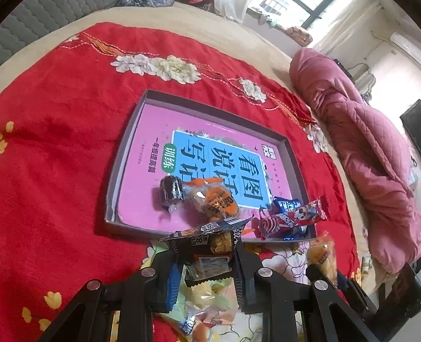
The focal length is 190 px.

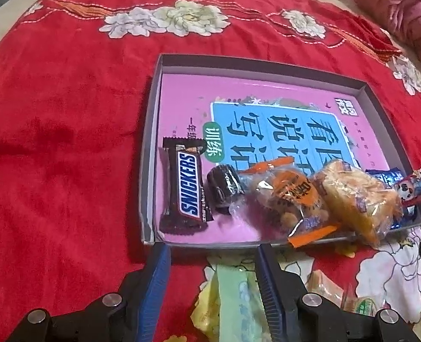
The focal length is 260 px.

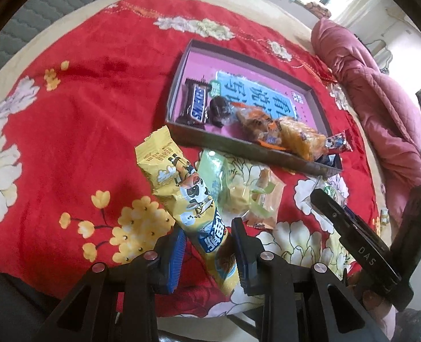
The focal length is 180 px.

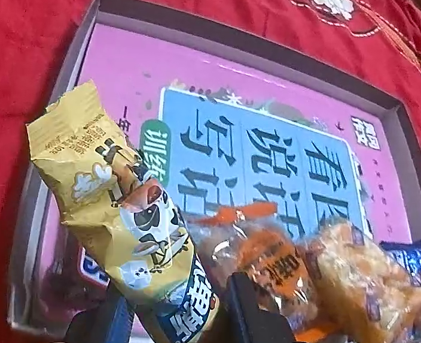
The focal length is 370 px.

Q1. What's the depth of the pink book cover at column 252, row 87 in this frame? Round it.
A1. The camera is 28cm from the pink book cover at column 252, row 87.

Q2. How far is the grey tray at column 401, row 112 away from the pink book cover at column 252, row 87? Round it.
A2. About 16cm apart.

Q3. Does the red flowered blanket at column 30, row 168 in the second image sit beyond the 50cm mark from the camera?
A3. no

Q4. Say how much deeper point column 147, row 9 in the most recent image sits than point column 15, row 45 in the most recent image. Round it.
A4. Roughly 4cm.

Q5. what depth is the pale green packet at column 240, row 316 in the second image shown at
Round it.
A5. Looks like 16cm.

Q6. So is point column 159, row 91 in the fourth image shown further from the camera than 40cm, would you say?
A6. no

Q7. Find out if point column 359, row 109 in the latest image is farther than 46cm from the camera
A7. no

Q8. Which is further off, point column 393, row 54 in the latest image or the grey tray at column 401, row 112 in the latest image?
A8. Point column 393, row 54 in the latest image, I'd say.

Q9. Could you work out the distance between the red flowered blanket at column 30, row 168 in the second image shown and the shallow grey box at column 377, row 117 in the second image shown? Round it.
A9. Around 43cm.

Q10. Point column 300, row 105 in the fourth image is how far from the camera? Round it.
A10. Maybe 30cm.

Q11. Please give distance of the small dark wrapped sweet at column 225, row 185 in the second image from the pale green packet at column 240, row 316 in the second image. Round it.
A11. Around 10cm.

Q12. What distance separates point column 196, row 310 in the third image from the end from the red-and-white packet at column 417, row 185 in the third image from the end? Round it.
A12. It comes to 23cm.

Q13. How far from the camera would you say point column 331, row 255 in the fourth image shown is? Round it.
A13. Estimated at 20cm.

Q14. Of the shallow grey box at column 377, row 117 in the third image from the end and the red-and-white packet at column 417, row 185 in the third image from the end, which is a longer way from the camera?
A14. The shallow grey box, it's more distant.

